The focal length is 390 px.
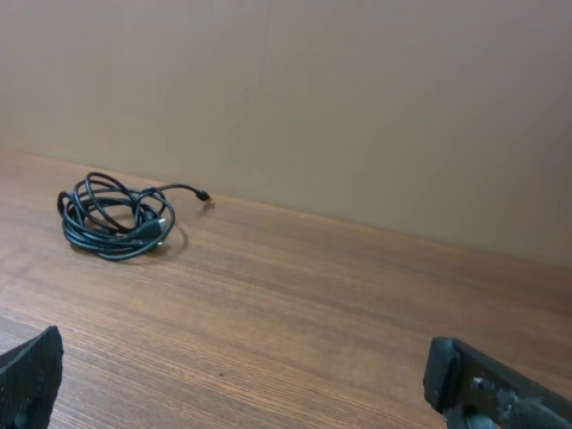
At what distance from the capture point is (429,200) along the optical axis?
0.61 m

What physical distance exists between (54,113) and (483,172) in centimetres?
74.5

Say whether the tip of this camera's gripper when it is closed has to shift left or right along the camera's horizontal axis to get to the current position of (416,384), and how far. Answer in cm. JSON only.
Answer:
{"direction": "right", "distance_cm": 12.1}

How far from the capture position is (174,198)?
630mm

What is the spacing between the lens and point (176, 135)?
0.66 metres

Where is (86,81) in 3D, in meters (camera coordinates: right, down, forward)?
(-0.358, -0.239, 0.659)

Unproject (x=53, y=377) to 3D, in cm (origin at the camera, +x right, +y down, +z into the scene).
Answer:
(-5.5, 3.8, 8.6)

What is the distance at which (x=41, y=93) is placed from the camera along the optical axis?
687 millimetres

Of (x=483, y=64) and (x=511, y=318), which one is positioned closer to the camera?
(x=511, y=318)

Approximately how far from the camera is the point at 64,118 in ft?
2.29

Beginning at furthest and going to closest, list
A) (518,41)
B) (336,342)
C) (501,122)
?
(501,122) > (518,41) > (336,342)

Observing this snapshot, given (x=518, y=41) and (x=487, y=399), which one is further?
(x=518, y=41)

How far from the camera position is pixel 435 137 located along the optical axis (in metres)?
0.57

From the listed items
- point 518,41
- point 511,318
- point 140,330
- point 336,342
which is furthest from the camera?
point 518,41

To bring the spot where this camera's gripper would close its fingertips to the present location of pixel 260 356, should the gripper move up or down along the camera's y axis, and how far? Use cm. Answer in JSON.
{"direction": "down", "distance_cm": 9.3}

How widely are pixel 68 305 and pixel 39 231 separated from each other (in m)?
0.17

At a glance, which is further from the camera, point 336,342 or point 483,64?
point 483,64

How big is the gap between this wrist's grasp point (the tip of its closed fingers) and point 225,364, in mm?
259

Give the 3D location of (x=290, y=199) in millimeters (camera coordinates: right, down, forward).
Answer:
(5, -25, 660)

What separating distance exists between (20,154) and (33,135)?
47mm

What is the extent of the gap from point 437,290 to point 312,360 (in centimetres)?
21.6

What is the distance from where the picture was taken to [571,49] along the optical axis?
50.2 cm

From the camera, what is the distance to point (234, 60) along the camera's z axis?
0.59m

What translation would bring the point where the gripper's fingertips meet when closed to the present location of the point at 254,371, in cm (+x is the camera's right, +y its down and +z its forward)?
(-1.9, 10.0, 23.5)

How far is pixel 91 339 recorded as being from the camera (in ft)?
1.09

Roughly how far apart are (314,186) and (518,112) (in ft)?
0.97

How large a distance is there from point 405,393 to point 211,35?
21.23 inches
